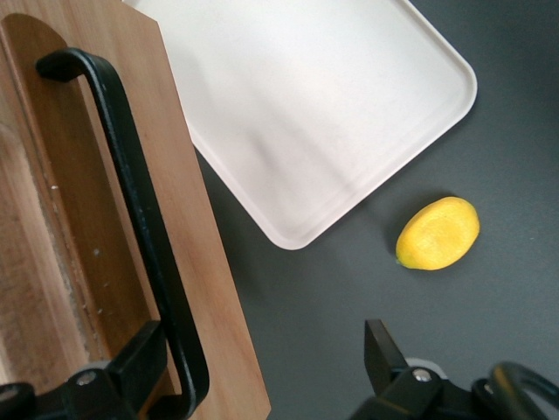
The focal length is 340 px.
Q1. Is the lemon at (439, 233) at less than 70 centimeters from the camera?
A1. yes

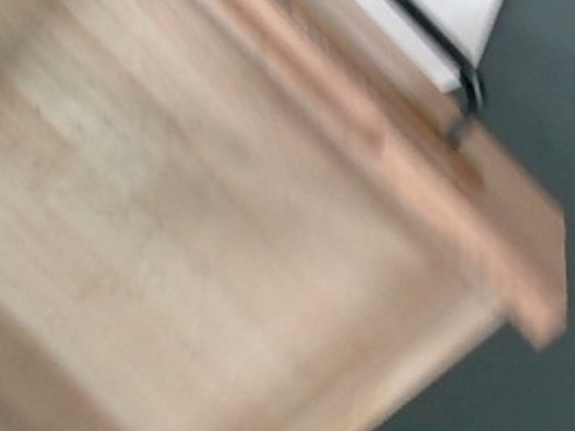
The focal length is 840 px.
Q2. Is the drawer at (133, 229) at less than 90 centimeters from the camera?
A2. yes

